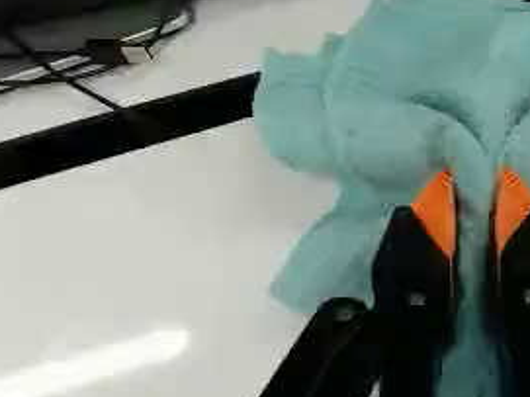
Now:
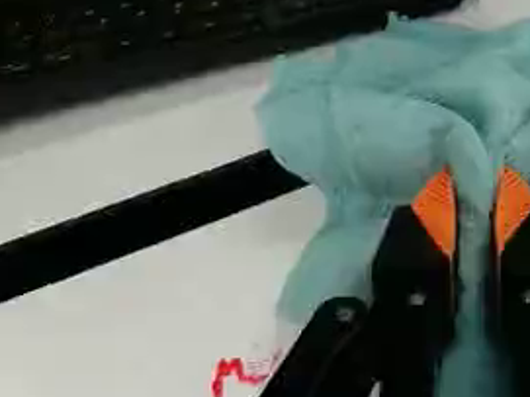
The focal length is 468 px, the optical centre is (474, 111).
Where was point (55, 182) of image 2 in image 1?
[282, 33]
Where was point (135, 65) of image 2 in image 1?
out of view
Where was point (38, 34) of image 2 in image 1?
out of view
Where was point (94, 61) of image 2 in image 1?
out of view
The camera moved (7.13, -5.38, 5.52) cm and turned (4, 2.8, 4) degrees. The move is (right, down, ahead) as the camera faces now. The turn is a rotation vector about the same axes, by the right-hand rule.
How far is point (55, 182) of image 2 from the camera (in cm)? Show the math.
Match in image 1: (282, 33)
Lens distortion: too large to triangulate
Estimated depth ≈ 22.5 cm
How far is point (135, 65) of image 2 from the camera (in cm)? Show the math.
Match in image 1: out of view, so can't triangulate
Estimated depth ≈ 23.9 cm
